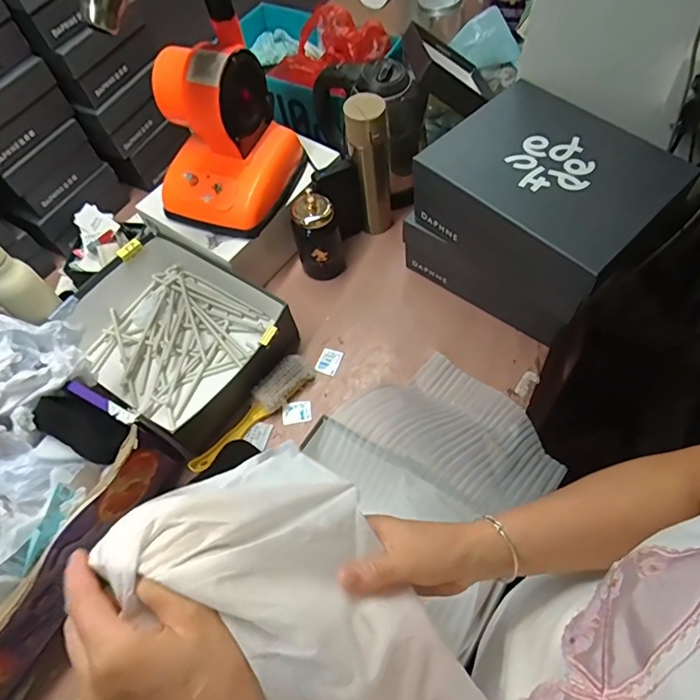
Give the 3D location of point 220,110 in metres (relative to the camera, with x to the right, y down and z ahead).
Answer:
(-0.179, -0.335, 0.723)

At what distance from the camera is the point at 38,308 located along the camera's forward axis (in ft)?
2.558

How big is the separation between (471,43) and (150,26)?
1.915ft

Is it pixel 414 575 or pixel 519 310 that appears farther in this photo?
pixel 519 310

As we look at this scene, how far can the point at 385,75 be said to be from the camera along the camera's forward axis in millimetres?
807

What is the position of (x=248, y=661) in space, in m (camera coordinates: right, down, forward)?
(-0.059, 0.181, 0.278)

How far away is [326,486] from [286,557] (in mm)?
87

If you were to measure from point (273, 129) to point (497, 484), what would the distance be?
655 mm

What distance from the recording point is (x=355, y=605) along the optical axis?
1.071 ft

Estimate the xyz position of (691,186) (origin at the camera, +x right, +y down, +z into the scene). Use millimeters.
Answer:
(481, -229, 671)

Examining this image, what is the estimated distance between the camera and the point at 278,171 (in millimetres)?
824

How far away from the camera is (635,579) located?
0.265 metres

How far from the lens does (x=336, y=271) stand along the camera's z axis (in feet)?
2.891

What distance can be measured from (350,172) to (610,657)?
30.24 inches

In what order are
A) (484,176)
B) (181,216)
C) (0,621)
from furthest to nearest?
1. (181,216)
2. (484,176)
3. (0,621)

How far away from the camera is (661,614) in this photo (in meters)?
0.234

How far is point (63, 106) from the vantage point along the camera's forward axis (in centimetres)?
87.6

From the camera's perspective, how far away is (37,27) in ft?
2.594

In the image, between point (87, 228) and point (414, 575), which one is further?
point (87, 228)

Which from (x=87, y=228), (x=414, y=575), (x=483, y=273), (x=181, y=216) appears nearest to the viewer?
(x=414, y=575)

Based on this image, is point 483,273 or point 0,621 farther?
point 483,273

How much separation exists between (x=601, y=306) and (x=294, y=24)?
0.863m
